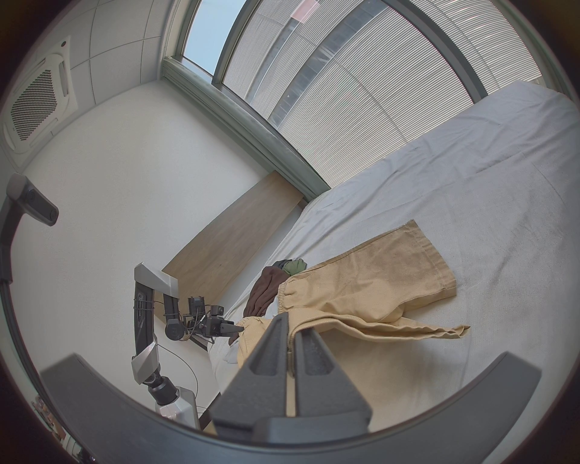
Input: Please report the distance between the lens and the spot at (x=367, y=255).
Options: 39.5 centimetres | 72.9 centimetres
Output: 39.5 centimetres
Input: Please tell me the depth of the spot at (x=288, y=256) as seen from the camera.
Options: 17.9 centimetres | 39.2 centimetres | 85.9 centimetres
Output: 85.9 centimetres
Input: What's the depth of the spot at (x=343, y=147) in this frame?
Options: 110.6 centimetres | 73.3 centimetres | 48.6 centimetres | 166.8 centimetres
Output: 110.6 centimetres
Input: Let me know the depth of the spot at (x=353, y=98).
Options: 21.4 centimetres | 81.9 centimetres | 11.0 centimetres | 41.9 centimetres
Output: 81.9 centimetres
Input: Taking 110 centimetres as the threshold, is the spot at (x=280, y=286) beyond it from the camera?
Options: Yes | No
Output: No
